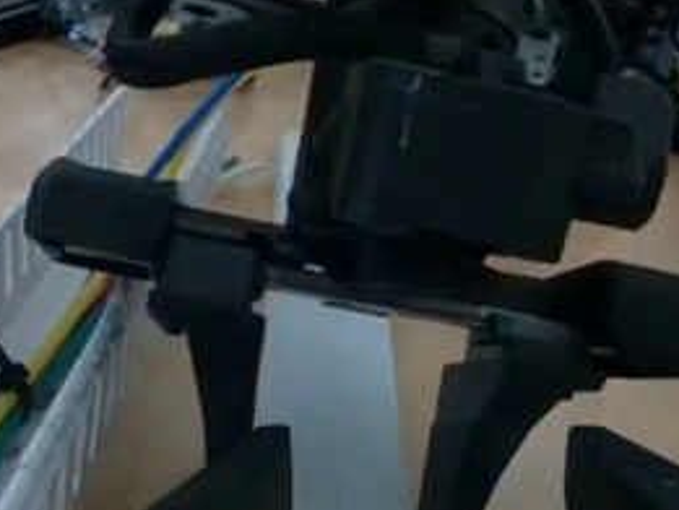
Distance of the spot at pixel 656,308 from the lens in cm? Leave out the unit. 21.6
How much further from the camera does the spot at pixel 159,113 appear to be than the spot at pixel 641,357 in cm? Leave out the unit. 27.8
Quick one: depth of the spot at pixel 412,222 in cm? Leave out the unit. 16.2
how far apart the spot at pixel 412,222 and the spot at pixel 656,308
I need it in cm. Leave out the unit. 8.9
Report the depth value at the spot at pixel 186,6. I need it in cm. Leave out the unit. 57.7
